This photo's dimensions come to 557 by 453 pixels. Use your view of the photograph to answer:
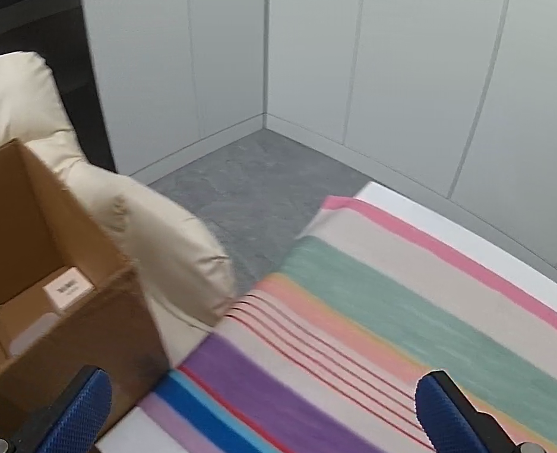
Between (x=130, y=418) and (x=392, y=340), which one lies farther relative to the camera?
(x=392, y=340)

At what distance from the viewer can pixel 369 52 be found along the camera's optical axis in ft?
3.72

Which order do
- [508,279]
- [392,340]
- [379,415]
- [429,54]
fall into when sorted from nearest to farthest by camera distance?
[379,415] < [392,340] < [508,279] < [429,54]

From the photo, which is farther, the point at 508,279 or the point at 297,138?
the point at 297,138

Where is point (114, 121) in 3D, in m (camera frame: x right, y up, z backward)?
(-0.532, 0.357, -1.087)

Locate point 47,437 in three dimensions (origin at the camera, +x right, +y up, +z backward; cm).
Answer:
(-5.3, -4.8, -6.2)

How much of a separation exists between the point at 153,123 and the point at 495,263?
3.758 ft

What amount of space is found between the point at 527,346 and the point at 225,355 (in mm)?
368

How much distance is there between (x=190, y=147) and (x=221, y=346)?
3.853ft

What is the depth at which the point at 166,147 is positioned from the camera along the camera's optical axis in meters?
1.31

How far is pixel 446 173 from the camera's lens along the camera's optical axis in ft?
3.82

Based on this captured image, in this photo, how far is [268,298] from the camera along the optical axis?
40.3 cm

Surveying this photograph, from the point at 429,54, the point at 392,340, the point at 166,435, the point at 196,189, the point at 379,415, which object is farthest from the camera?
the point at 196,189

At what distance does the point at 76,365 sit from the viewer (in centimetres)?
20.8

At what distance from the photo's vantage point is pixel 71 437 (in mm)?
71

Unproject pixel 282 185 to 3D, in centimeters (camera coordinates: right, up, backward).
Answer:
(1.7, 15.3, -135.0)

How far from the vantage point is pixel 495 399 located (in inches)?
12.34

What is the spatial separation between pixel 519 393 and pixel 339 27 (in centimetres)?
122.5

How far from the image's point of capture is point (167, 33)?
106.1 cm

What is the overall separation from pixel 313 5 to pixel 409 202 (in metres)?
0.99

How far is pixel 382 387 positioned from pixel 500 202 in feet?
3.27

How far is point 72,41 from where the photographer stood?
0.83 meters

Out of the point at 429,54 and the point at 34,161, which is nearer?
the point at 34,161
